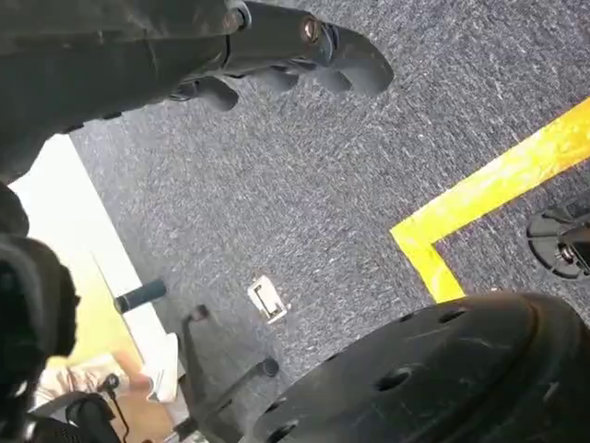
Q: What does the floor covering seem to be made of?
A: Carpet fabric.
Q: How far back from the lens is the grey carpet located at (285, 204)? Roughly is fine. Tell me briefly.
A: It's 0.9 m away.
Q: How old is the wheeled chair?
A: Can't tell from the photo.
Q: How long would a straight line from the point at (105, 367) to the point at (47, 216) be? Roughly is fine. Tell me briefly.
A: Close to 0.7 m.
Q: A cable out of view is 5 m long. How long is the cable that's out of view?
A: 5 m.
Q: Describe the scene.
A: The view looks down at a grey carpeted floor, with a black robotic hand at the top and a large black rounded part at the bottom. Yellow tape forms a corner on the right. At the lower left there are the legs of a wheeled chair and a light-coloured area.
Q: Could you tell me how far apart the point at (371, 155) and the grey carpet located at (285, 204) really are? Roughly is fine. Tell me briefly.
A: Somewhere around 0.3 m.
